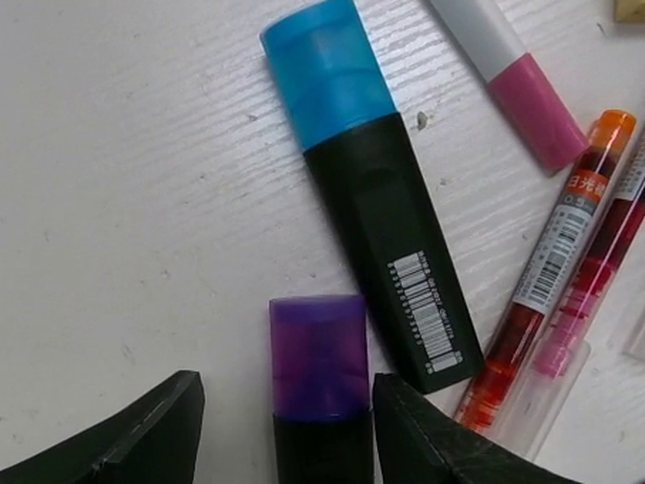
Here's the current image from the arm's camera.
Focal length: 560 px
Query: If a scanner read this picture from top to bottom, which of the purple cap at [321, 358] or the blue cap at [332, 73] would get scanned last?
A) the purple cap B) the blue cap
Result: A
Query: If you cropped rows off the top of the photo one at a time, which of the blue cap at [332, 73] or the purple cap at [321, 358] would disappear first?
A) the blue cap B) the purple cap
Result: A
